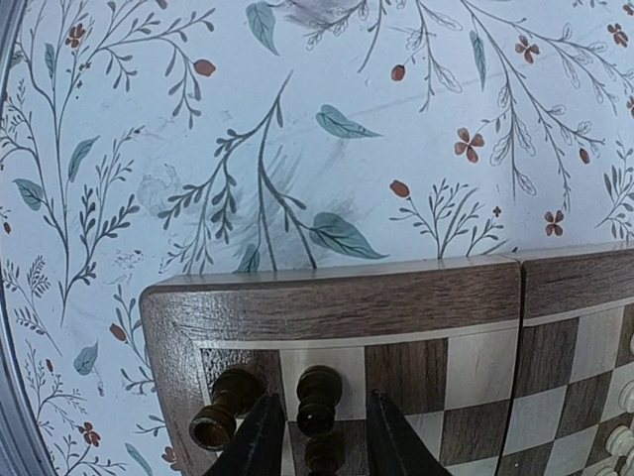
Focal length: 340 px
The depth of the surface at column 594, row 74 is 12.0 centimeters.
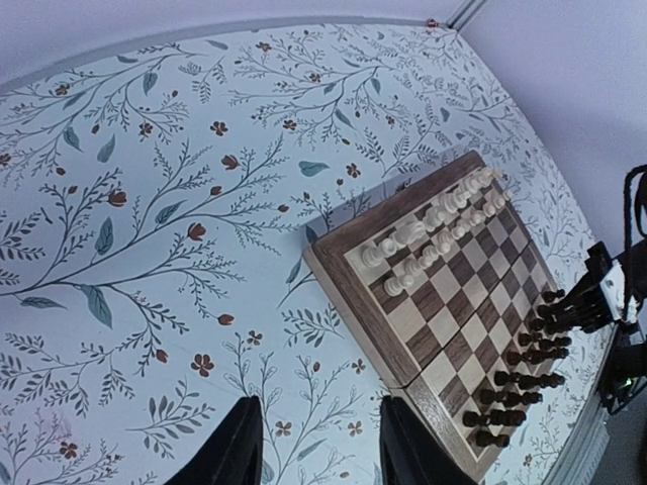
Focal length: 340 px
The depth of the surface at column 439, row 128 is 44.2 centimeters.
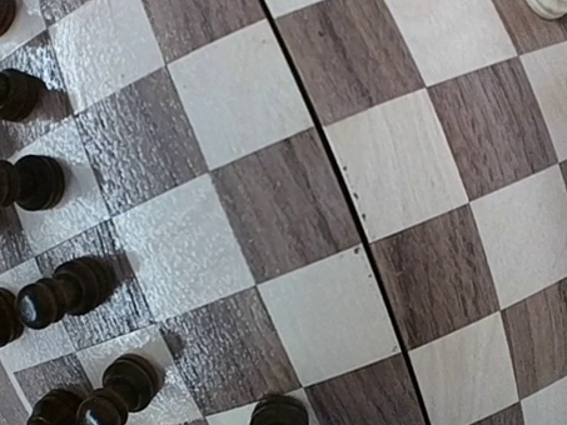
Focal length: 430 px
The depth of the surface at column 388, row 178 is 10.1 centimeters.
